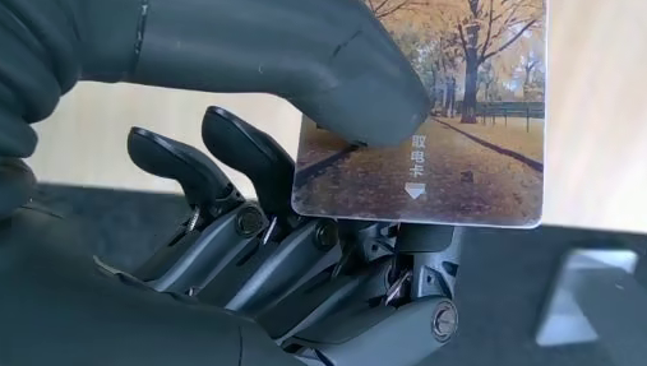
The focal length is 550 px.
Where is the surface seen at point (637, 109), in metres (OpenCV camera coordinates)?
(0.236, -0.056, 0.385)

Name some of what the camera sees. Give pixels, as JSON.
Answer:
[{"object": "card", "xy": [431, 55]}]

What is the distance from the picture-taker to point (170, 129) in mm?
287

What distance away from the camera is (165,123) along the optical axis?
285mm

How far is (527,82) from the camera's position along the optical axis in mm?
125

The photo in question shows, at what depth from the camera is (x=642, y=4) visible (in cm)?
35.7

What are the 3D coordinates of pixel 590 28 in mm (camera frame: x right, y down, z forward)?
(178, -104, 349)

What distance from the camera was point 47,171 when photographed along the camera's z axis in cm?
27.9

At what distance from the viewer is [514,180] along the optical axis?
0.405ft

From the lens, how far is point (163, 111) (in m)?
0.283

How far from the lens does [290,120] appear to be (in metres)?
0.307
